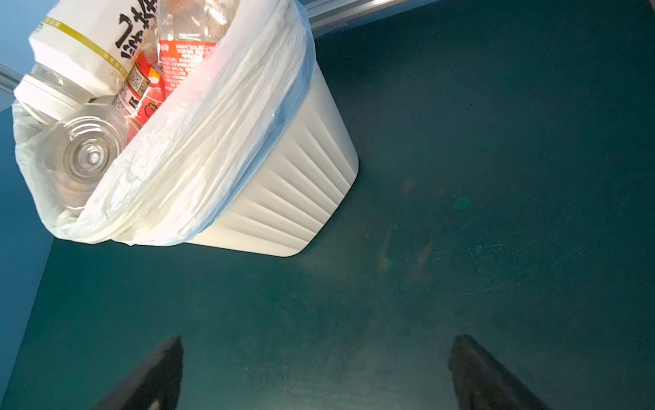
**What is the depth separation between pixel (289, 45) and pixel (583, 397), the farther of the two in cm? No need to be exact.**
Around 10 cm.

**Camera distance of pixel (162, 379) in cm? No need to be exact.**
Around 8 cm.

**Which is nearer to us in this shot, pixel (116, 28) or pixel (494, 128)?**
Pixel (116, 28).

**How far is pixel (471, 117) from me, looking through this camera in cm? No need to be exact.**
Around 41 cm.

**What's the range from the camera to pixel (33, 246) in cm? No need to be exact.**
Around 66 cm.

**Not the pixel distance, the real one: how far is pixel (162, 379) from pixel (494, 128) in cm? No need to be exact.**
Around 44 cm.

